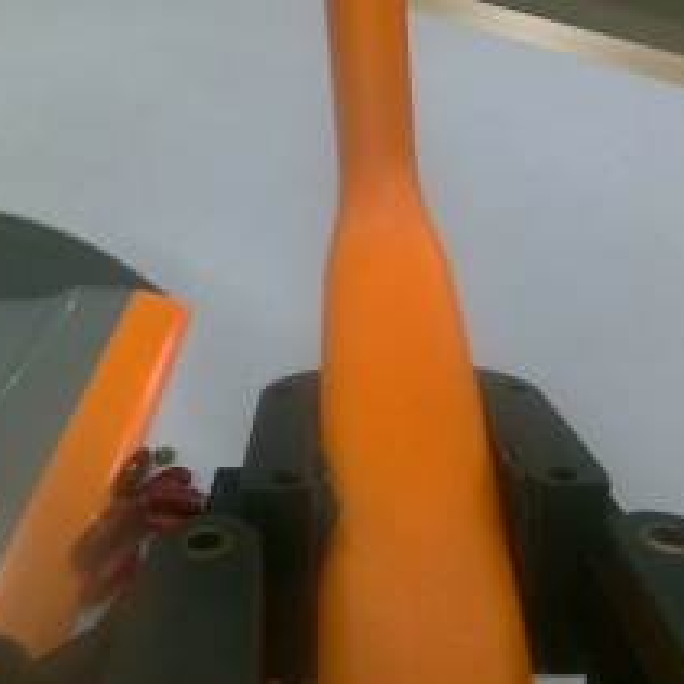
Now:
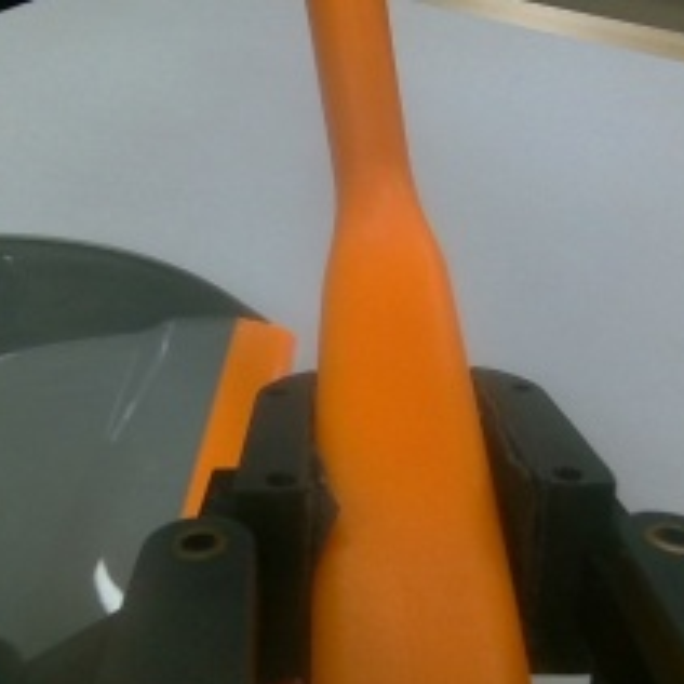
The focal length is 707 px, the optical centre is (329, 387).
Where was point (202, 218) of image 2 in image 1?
[137, 199]
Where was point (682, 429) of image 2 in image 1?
[573, 416]
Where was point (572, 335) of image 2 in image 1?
[480, 324]
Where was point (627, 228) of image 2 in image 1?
[549, 225]
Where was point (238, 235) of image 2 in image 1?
[169, 216]
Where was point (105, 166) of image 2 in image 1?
[48, 146]
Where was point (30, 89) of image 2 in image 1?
out of view
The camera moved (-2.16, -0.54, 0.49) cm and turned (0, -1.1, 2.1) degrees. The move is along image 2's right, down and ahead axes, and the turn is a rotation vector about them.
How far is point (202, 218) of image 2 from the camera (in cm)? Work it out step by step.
Match in image 1: (137, 199)
Lens distortion: small
Without the rotation = (137, 199) rotated by (0, 1.1, -2.1) degrees = (145, 207)
Disparity in x = 145 − 202 = -57 px
Pixels from centre = 145 − 329 = -184 px
Depth = (focal length × move right − pixels from centre × move ahead) / disparity = (707 × (-2.16) − (-184) × 0.49) / (-57) = (-1527.12 − (-90.16)) / (-57) = -1436.96 / (-57) = 25.2 cm
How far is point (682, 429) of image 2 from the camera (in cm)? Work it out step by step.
Match in image 1: (573, 416)
Lens distortion: small
Without the rotation = (573, 416) rotated by (0, 1.1, -2.1) degrees = (589, 407)
Disparity in x = 589 − 682 = -93 px
Pixels from centre = 589 − 329 = 260 px
Depth = (focal length × move right − pixels from centre × move ahead) / disparity = (707 × (-2.16) − 260 × 0.49) / (-93) = (-1527.12 − 127.4) / (-93) = -1654.52 / (-93) = 17.8 cm
